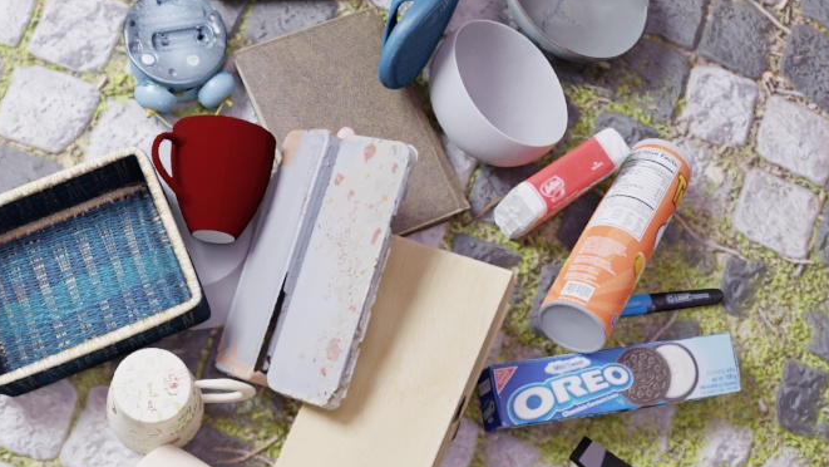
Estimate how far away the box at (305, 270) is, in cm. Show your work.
Opposite edges: (356, 134), (276, 393)
Actual span across the line of sight ≈ 21.8 cm
Apparent span = √((356 - 276)² + (393 - 134)²) = 271 px
Focal length ≈ 1150 px
Distance = focal length · actual span / apparent span = 1150 · 21.8 / 271 = 92.5 cm
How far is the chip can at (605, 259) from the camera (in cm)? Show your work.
Opposite edges: (670, 143), (560, 346)
Actual span across the line of sight ≈ 20.4 cm
Apparent span = √((670 - 560)² + (346 - 143)²) = 231 px
Distance = focal length · actual span / apparent span = 1150 · 20.4 / 231 = 101.6 cm
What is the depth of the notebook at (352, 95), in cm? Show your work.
Opposite edges: (303, 28), (404, 234)
Actual span across the line of sight ≈ 20.6 cm
Apparent span = √((404 - 303)² + (234 - 28)²) = 229 px
Distance = focal length · actual span / apparent span = 1150 · 20.6 / 229 = 103.4 cm
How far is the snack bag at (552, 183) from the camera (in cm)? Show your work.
Opposite edges: (497, 225), (625, 139)
Actual span across the line of sight ≈ 13.8 cm
Apparent span = √((625 - 497)² + (225 - 139)²) = 154 px
Distance = focal length · actual span / apparent span = 1150 · 13.8 / 154 = 103.1 cm
